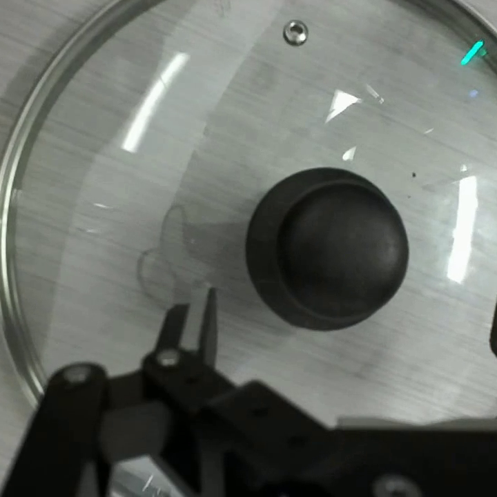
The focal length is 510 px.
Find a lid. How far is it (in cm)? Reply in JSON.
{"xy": [292, 152], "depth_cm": 22.8}
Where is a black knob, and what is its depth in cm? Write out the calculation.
Pixel: (326, 247)
Opposite edges: (273, 186), (375, 311)
Size in pixels = √((375 - 273)² + (311 - 186)²) = 161 px
True size ≈ 5.8 cm
Distance = focal length × true size / size in pixels = 510 × 5.8 / 161 = 18.4 cm
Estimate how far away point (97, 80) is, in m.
0.217
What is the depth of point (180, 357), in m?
0.115
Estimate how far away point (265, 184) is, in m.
0.226
